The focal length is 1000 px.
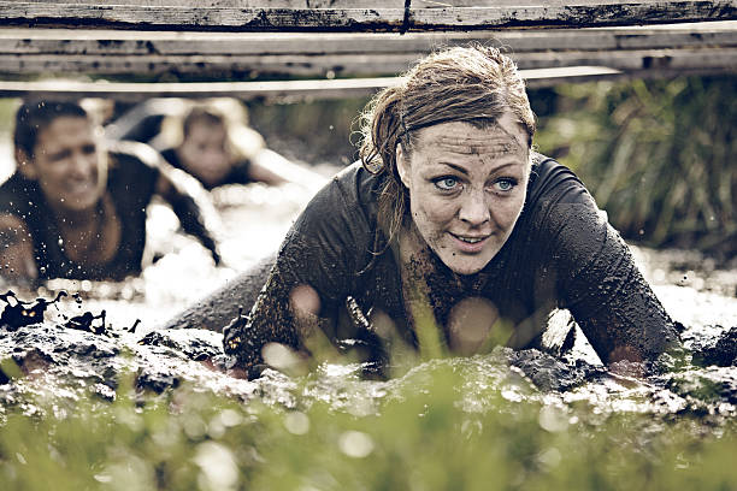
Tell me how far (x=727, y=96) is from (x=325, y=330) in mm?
5207

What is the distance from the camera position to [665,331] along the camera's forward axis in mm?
2934

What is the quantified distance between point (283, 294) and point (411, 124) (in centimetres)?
67

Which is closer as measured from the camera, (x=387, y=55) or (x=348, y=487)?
(x=348, y=487)

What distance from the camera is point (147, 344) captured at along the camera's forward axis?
128 inches

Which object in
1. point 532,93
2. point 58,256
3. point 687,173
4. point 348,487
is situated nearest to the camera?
point 348,487

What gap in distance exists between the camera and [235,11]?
8.91 feet

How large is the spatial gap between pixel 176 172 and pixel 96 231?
1.20 m

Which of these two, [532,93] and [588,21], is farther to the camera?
[532,93]

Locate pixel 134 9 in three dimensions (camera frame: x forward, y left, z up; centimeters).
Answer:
(273, 64, 65)

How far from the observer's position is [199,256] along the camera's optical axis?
6.75 meters

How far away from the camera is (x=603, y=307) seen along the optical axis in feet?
9.75

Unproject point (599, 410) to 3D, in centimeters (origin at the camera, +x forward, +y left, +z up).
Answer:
(252, -58, -42)

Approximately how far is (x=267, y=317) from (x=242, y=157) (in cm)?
538

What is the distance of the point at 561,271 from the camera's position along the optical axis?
302 centimetres

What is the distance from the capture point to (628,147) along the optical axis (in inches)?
298

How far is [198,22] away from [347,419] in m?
1.23

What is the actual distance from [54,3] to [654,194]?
17.8ft

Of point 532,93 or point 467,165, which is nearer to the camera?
point 467,165

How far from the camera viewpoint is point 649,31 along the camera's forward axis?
442 centimetres

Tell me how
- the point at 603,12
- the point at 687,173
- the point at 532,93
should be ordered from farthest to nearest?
the point at 532,93
the point at 687,173
the point at 603,12

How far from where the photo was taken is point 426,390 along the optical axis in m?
2.32

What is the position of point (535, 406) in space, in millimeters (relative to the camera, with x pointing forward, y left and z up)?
(2387, -398, -384)
